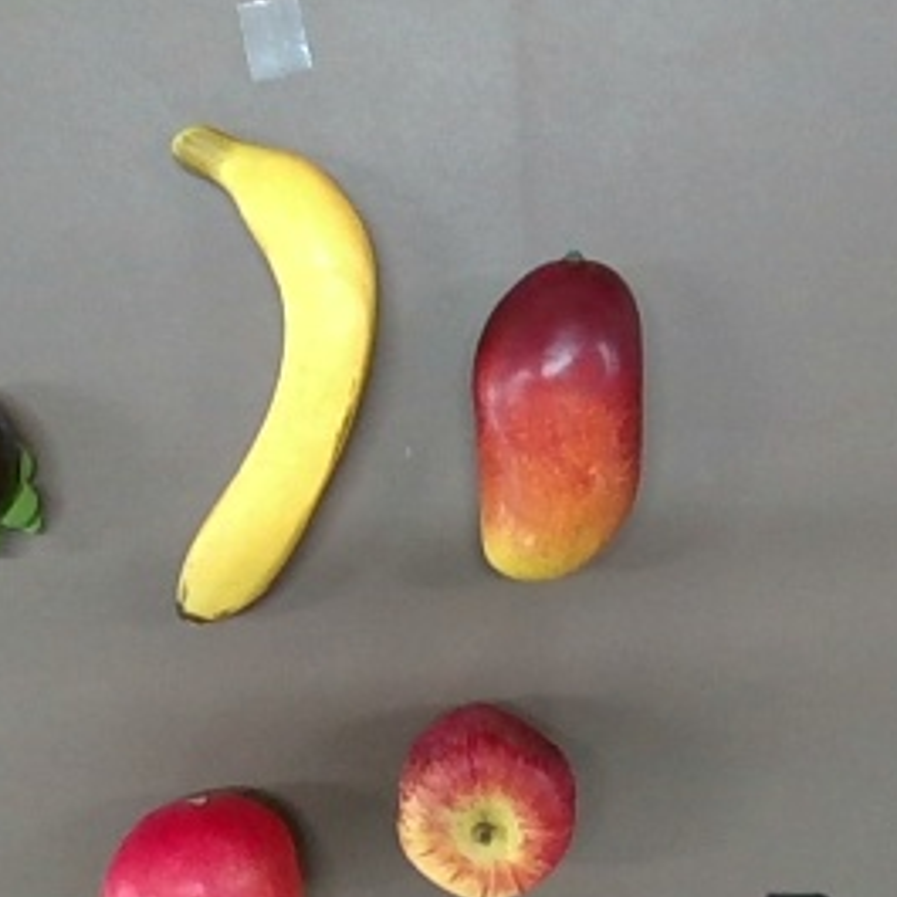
<question>After img = np.fliplr(img), which side of the apple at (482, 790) is the banana on, left or right?
(A) left (B) right</question>
<answer>(B)</answer>
<question>If a sheet were pulled sideways across the picture so it covered the apple before the banana, which side would it come from, right or left?
(A) left (B) right</question>
<answer>(B)</answer>
<question>If the photo were a map with north at the top, would the apple be south of the banana?
(A) yes (B) no</question>
<answer>(A)</answer>
<question>Scrolling through this picture from its upper end, which of the apple or the banana do you come across first?
(A) the banana (B) the apple</question>
<answer>(A)</answer>
